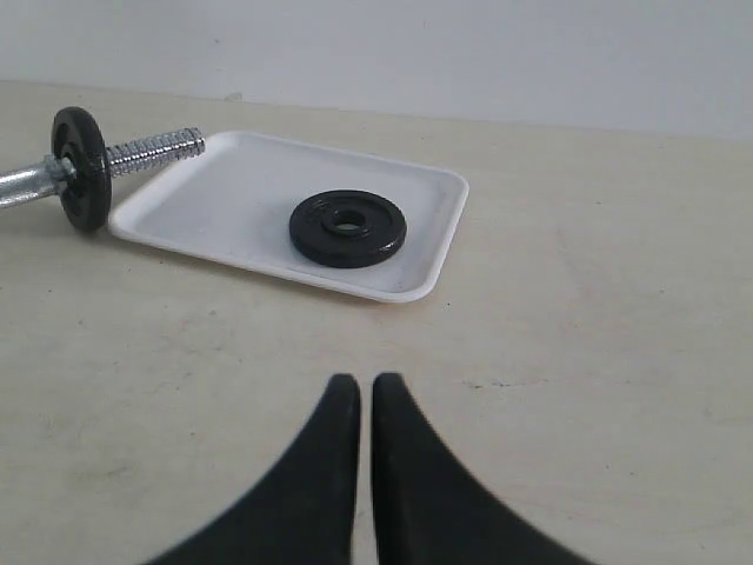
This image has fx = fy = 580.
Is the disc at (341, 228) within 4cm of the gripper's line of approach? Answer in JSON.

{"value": false}

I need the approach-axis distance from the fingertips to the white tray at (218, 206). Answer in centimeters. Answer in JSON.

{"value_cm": 37.6}

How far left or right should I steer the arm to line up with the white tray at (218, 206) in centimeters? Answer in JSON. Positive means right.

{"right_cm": -12.7}

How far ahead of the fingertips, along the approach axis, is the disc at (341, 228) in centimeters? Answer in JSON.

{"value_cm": 34.1}

